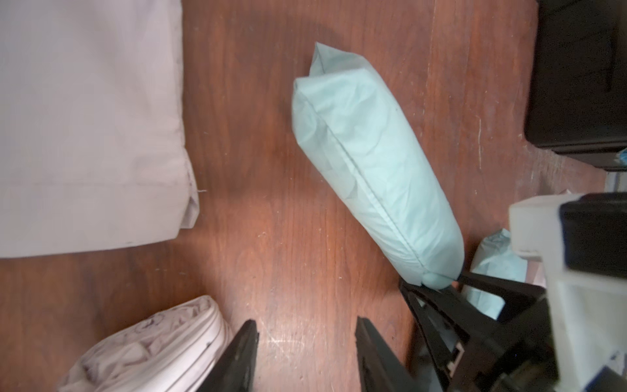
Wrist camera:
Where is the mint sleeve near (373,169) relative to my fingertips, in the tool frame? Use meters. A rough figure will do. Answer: 0.04m to the right, 0.05m up and 0.06m forward
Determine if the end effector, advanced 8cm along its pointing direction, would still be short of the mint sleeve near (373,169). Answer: No
